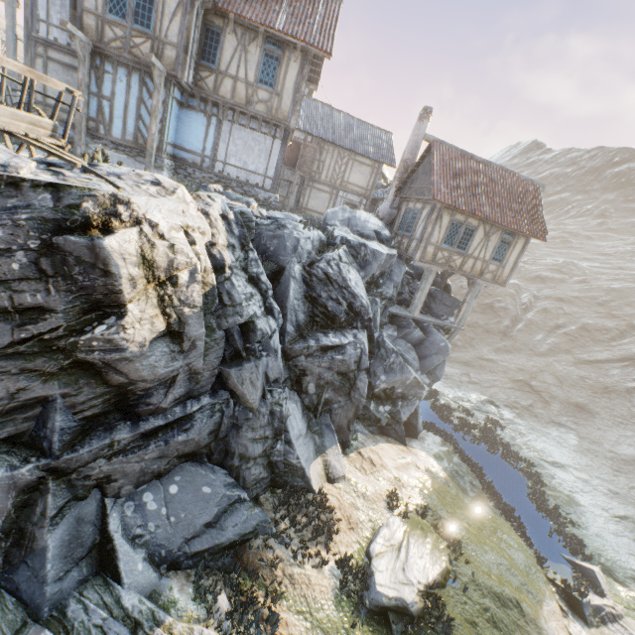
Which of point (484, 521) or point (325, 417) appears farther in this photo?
point (484, 521)

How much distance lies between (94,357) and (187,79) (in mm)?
12618

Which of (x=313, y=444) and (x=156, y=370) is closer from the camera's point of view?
(x=156, y=370)

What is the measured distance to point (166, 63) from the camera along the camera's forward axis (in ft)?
40.3

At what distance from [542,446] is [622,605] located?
34.0 ft

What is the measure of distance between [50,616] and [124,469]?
2.40 meters

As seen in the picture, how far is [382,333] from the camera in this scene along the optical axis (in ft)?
57.8

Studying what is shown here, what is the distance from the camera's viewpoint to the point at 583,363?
100 ft

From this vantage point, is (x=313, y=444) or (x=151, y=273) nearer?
(x=151, y=273)

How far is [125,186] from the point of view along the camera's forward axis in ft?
18.2

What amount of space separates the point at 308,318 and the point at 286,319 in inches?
58.3

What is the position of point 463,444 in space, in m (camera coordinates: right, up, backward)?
(9.25, -8.06, -20.08)

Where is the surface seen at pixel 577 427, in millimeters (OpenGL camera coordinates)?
(19700, -8293, -24016)

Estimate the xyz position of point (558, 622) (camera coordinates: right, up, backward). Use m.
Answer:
(7.91, -10.03, -10.44)

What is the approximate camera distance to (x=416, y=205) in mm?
17641

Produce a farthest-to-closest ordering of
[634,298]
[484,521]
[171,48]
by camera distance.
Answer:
[634,298], [484,521], [171,48]

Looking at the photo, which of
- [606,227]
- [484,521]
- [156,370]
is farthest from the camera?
[606,227]

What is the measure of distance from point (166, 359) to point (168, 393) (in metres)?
0.90

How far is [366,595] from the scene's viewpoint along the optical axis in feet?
26.9

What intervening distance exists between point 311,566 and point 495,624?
5.80 metres

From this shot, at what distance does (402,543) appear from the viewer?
393 inches

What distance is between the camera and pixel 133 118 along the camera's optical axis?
12938mm

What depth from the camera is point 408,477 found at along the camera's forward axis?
43.6ft
